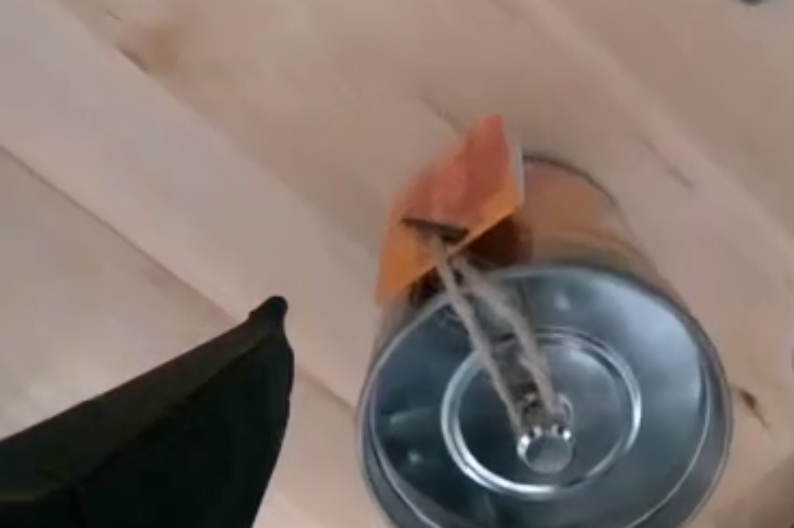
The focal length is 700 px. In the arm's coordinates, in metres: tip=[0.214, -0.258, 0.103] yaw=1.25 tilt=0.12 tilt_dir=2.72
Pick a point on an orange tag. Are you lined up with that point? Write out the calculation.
Orange tag: at (451, 208)
Going straight down, the gripper lands at: (543, 300)
Offset right in the image ≈ -0.018 m
Offset up in the image ≈ 0.014 m
Image right, in the arm's axes = (cos(yaw), sin(yaw)) = (cos(1.25), sin(1.25)) = (0.315, 0.949)
Image up, in the arm's axes = (-sin(yaw), cos(yaw)) = (-0.949, 0.315)
Move = offset right × image right + offset up × image up = -0.018 × (0.315, 0.949) + 0.014 × (-0.949, 0.315) = (-0.019, -0.013) m
Goal = tip + move = (0.214, -0.258) + (-0.019, -0.013) = (0.195, -0.271) m
Distance to move = √((-0.019)² + (-0.013)²) = 0.023 m
Lined up (within 0.02 m)? 0.023 ≥ 0.02, so no
